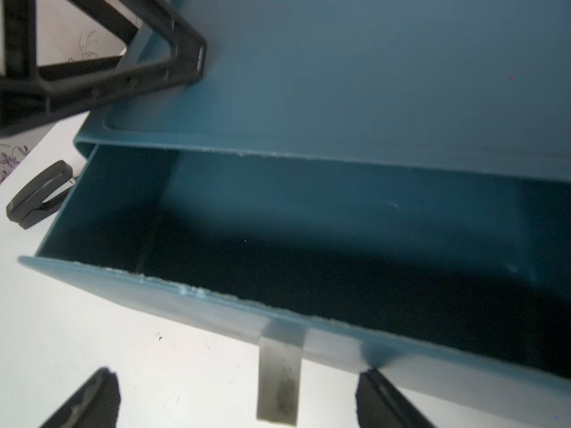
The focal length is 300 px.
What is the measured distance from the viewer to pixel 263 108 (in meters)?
0.12

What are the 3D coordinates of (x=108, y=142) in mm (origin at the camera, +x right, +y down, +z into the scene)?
(-71, -27, 110)

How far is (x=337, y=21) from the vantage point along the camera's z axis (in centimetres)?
14.4

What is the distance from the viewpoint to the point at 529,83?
0.11m

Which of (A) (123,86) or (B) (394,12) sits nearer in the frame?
(A) (123,86)

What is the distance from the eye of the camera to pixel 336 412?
0.26 metres

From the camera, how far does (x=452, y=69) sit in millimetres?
117

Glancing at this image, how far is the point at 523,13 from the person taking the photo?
0.412ft

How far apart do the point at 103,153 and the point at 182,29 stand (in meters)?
0.06

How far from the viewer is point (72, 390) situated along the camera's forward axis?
26.5 centimetres

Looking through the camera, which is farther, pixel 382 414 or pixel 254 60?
pixel 254 60

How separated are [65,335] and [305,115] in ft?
1.11

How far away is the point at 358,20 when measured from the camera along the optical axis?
140mm

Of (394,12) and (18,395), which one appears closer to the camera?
(394,12)

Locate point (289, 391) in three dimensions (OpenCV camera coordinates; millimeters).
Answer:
(1, 54, 100)

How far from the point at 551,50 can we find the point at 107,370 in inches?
6.78

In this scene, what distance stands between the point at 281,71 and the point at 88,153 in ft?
0.30

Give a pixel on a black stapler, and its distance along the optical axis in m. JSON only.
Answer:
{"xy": [39, 195], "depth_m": 0.336}
